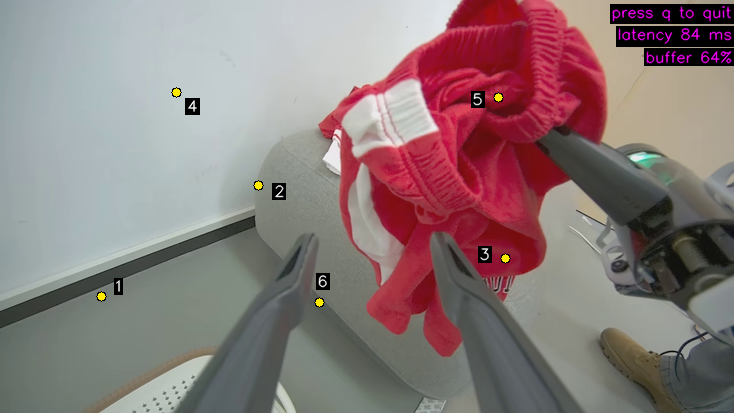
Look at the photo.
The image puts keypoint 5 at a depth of 0.122 metres.
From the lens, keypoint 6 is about 0.603 metres away.
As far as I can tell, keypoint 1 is 0.544 metres from the camera.
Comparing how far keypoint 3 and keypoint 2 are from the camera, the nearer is keypoint 3.
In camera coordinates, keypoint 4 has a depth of 0.480 metres.
